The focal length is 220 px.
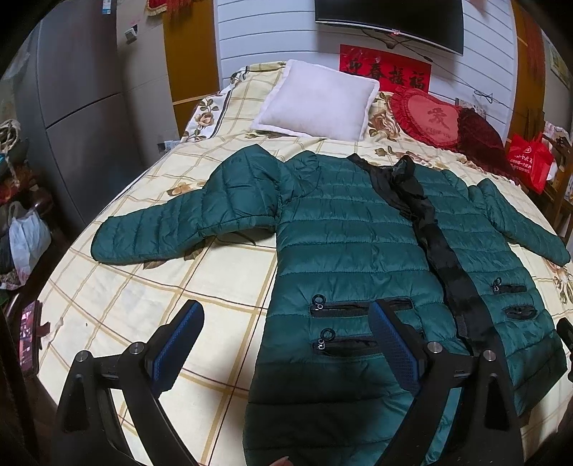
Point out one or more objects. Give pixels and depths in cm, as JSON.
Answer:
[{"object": "green quilted puffer coat", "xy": [344, 229], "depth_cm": 29.0}, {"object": "checked floral bedspread", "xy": [150, 305], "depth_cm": 24.3}]

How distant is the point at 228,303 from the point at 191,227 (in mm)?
119

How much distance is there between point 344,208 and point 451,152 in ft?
2.882

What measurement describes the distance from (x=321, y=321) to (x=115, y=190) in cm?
141.3

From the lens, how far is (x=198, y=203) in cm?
31.6

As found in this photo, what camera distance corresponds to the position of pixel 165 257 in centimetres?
29.6

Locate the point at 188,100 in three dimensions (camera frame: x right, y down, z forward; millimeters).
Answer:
(-560, -802, 1010)

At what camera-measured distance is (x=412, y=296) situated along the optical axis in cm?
20.4

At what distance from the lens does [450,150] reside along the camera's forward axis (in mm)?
772

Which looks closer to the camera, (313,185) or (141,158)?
(313,185)

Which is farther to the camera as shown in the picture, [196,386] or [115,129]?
[115,129]

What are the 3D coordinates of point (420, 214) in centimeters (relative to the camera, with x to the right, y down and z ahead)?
(22.2, -4.1, 31.2)

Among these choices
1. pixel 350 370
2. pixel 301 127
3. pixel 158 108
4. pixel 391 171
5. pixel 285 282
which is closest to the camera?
pixel 350 370

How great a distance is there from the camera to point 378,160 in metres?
0.538

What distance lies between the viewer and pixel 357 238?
0.910 ft

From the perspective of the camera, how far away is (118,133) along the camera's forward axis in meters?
0.975

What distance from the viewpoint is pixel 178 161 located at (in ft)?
1.735

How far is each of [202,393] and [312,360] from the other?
11.6 cm
